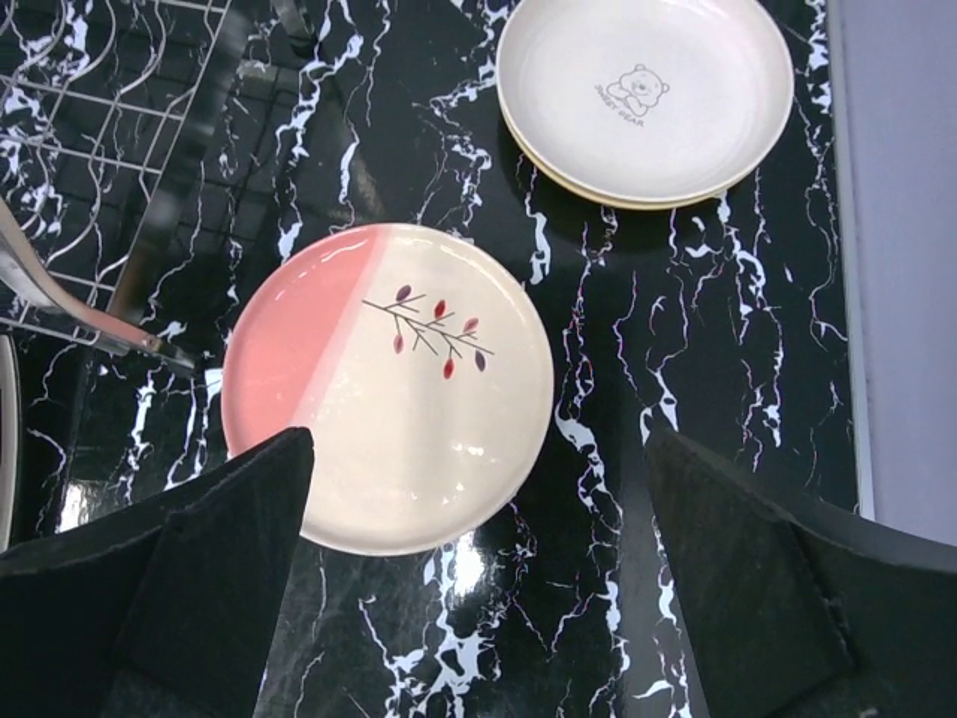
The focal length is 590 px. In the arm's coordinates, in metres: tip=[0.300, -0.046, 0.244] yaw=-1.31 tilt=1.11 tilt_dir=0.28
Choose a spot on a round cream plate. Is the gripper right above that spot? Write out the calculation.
Round cream plate: at (391, 340)
Spot straight below the gripper: (492, 481)
Gap right in the picture ≈ -0.066 m
Gap up in the picture ≈ 0.092 m
Picture right, in the arm's axes = (cos(yaw), sin(yaw)) = (cos(-1.31), sin(-1.31)) = (0.258, -0.966)
Picture up, in the arm's axes = (-sin(yaw), cos(yaw)) = (0.966, 0.258)
Move = gap right × picture right + gap up × picture up = -0.066 × (0.258, -0.966) + 0.092 × (0.966, 0.258) = (0.072, 0.087) m
Target = tip + move = (0.300, -0.046) + (0.072, 0.087) = (0.372, 0.041) m
Length of the move = √(0.072² + 0.087²) = 0.113 m
Lined up (within 0.02 m)? 0.113 ≥ 0.02, so no
